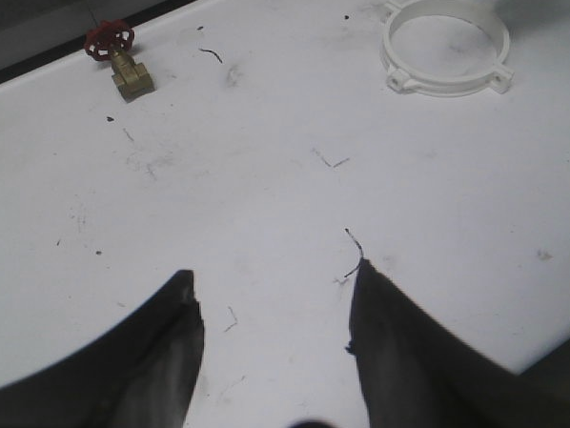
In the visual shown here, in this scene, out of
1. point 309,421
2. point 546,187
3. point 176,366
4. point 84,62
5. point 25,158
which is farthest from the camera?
point 84,62

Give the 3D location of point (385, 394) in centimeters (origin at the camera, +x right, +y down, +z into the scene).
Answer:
(2.0, 3.6, 9.7)

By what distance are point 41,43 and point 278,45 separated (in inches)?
9.82

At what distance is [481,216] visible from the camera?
1.224ft

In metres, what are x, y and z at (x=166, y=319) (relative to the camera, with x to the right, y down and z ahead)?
(-0.023, 0.021, 0.093)

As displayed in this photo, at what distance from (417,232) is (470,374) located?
0.307 m

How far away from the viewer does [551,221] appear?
36.6 cm

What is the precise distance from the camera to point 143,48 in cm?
50.1

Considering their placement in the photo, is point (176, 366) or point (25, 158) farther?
point (25, 158)

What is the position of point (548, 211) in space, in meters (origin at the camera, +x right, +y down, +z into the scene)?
(0.206, -0.002, 0.371)

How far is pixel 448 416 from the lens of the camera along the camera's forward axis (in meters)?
0.071

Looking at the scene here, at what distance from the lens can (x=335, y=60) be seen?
471mm

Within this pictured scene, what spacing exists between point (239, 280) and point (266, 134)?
144 millimetres

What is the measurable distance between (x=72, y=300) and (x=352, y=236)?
0.224 metres

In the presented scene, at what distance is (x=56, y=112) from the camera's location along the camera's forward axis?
0.463 m

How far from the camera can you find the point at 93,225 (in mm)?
398

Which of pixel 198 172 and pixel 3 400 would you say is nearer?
pixel 3 400

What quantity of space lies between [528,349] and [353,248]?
136 millimetres

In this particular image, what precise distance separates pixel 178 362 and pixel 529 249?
0.331m

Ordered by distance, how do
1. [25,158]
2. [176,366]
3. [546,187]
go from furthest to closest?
1. [25,158]
2. [546,187]
3. [176,366]

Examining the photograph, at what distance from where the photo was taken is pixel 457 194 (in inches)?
15.16

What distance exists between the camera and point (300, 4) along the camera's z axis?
51.7 cm

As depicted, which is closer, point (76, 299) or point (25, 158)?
point (76, 299)
